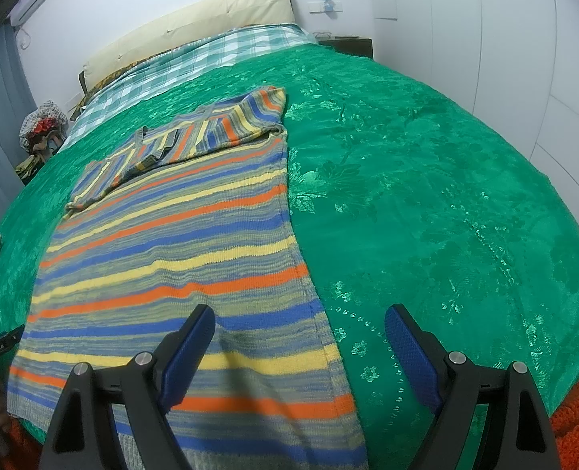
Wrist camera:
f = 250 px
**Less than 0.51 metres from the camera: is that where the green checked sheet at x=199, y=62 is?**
no

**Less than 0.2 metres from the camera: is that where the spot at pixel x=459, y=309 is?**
yes

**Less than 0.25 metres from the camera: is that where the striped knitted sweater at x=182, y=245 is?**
yes

